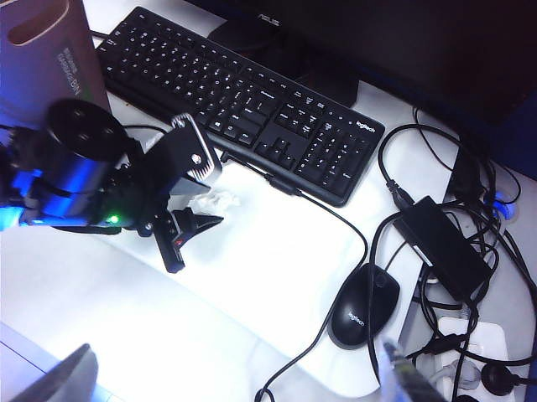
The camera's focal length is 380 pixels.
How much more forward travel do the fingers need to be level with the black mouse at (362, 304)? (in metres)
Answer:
Approx. 0.248 m.
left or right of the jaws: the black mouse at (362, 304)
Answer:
Right.
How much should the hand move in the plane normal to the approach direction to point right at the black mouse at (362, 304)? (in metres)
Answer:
0.104 m right, 0.247 m down.
